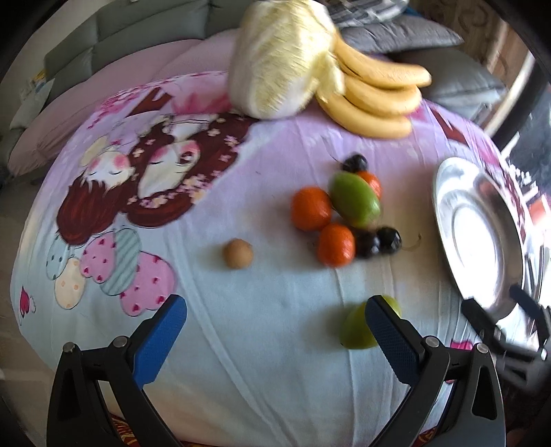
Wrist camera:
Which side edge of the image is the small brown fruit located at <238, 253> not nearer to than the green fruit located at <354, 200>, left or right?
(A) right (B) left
(A) right
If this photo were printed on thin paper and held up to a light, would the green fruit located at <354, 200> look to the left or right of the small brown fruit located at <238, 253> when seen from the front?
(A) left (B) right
(B) right
